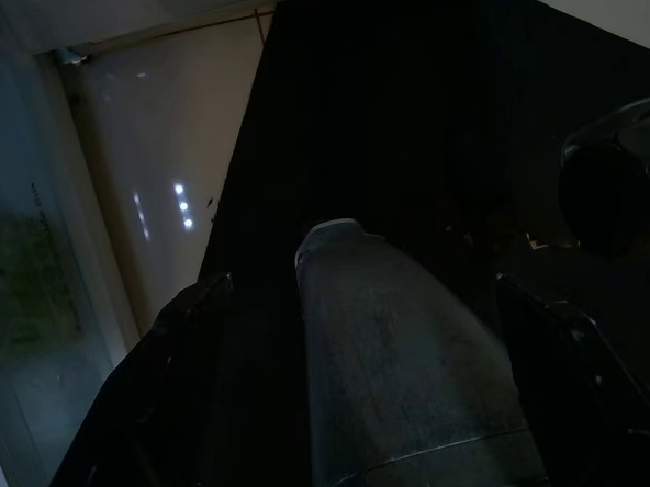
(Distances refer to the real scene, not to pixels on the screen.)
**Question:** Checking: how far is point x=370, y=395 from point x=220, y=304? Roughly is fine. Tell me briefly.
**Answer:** ~5 centimetres

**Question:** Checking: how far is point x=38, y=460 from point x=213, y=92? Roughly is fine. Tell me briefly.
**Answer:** ~44 centimetres

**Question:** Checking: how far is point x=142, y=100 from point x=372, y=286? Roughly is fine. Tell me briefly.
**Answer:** ~51 centimetres

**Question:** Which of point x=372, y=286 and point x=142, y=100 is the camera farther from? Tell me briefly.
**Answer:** Farther: point x=142, y=100

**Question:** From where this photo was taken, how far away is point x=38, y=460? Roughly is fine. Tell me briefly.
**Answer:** 38 centimetres, roughly.

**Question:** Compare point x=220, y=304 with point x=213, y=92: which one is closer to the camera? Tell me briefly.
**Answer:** I'd say point x=220, y=304.

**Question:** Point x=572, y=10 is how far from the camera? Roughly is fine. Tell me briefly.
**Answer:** 61 centimetres from the camera.

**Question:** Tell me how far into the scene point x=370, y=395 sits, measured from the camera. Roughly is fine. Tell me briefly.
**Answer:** Its depth is about 12 centimetres.

